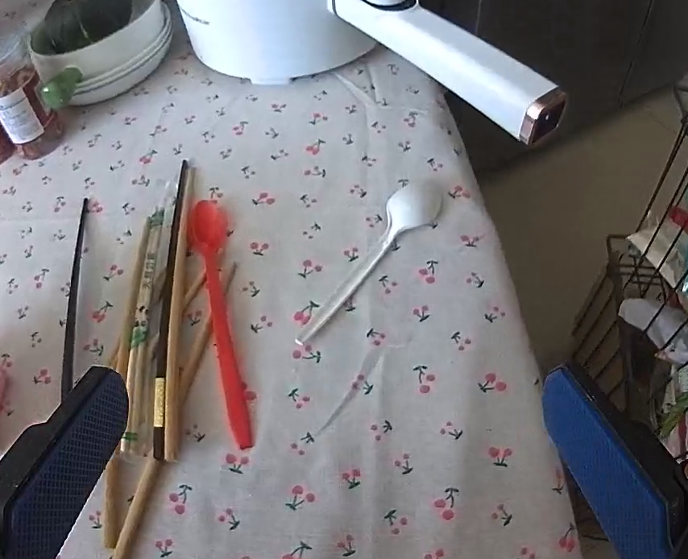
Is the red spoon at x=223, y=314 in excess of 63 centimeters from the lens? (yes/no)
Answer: No.
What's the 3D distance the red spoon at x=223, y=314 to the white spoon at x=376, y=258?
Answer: 10.9 centimeters.
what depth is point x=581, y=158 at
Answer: 78.1 centimeters.
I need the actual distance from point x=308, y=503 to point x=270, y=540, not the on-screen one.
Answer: 3.0 centimeters.
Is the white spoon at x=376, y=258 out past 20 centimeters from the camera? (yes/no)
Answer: Yes.
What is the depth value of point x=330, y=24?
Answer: 38.5 centimeters.
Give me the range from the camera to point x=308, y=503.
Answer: 25.5 centimeters.
